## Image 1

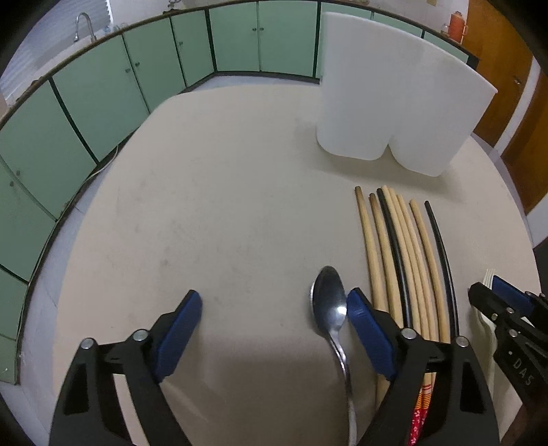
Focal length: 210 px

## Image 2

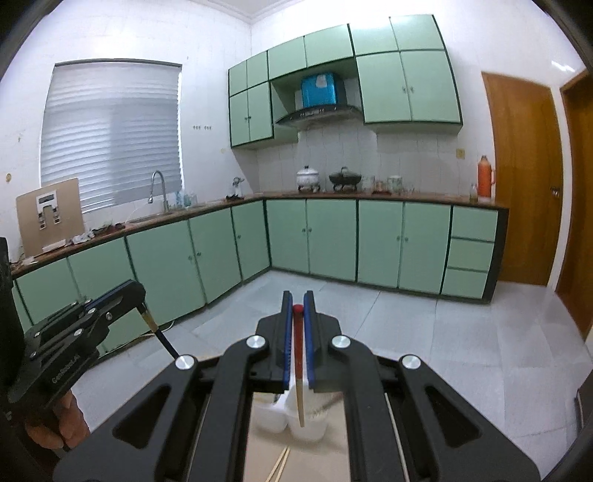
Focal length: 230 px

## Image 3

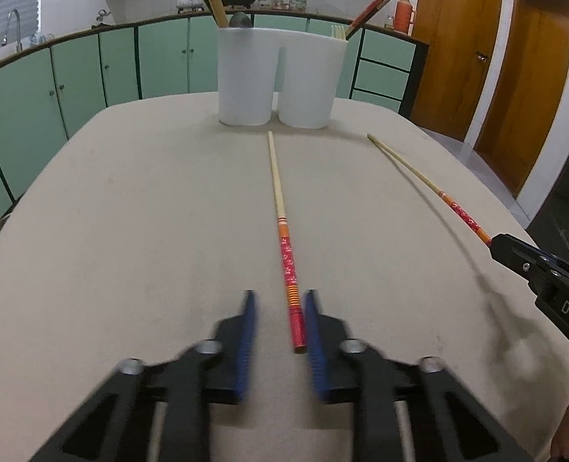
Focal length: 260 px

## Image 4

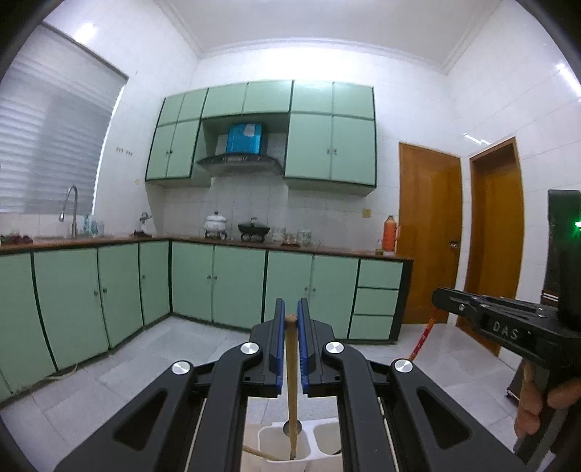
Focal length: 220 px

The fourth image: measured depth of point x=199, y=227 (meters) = 2.40
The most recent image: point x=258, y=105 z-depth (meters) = 1.79
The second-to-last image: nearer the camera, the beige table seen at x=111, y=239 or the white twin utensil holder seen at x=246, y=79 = beige table
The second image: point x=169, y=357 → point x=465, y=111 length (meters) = 3.01
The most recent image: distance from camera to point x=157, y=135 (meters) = 1.93
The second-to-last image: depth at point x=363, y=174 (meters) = 0.24
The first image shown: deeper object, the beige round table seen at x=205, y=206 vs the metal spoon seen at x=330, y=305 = beige round table
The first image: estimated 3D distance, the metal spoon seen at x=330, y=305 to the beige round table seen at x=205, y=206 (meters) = 0.11
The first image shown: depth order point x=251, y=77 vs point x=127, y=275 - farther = point x=251, y=77
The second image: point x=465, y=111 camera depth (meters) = 1.36
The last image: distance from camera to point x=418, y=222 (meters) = 2.12
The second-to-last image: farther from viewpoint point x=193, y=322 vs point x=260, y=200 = point x=260, y=200
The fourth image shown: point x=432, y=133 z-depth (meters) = 2.01
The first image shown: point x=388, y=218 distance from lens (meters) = 0.14
